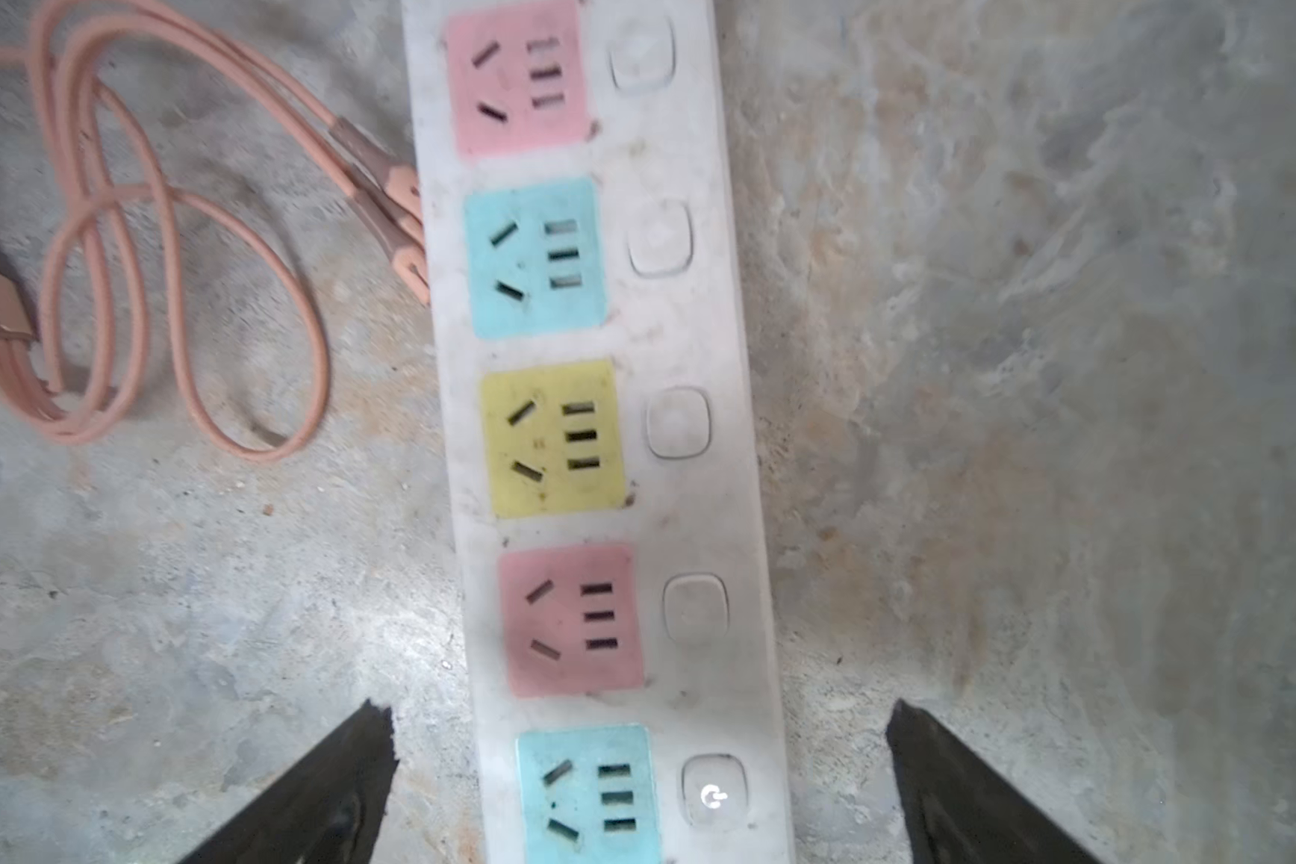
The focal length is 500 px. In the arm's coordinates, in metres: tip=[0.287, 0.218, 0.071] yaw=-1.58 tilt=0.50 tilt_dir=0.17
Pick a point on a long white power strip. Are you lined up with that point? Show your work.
Long white power strip: pixel (567, 433)
Where the gripper would land: (643, 674)
Gap right in the picture ≈ -0.019 m
Gap up in the picture ≈ 0.056 m
Picture right, in the arm's axes = (cos(yaw), sin(yaw)) = (cos(-1.58), sin(-1.58)) = (-0.009, -1.000)
Picture up, in the arm's axes = (-sin(yaw), cos(yaw)) = (1.000, -0.009)
Move = gap right × picture right + gap up × picture up = -0.019 × (-0.009, -1.000) + 0.056 × (1.000, -0.009) = (0.056, 0.018) m
New position = tip + move = (0.287, 0.218) + (0.056, 0.018) = (0.343, 0.236) m
Length of the move = √(0.056² + 0.018²) = 0.059 m
Lined up (within 0.02 m)? 0.059 ≥ 0.02, so no
